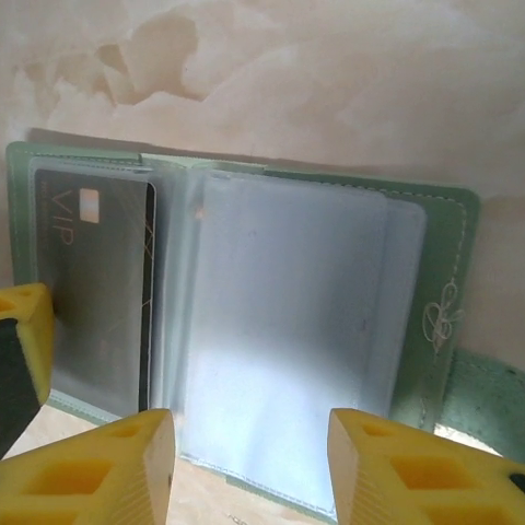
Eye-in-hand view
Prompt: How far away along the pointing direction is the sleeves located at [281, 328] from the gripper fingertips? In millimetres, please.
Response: 42 mm

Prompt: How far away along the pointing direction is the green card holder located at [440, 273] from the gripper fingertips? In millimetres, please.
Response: 31 mm

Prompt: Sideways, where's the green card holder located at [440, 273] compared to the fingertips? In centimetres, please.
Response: 5.0 cm to the right

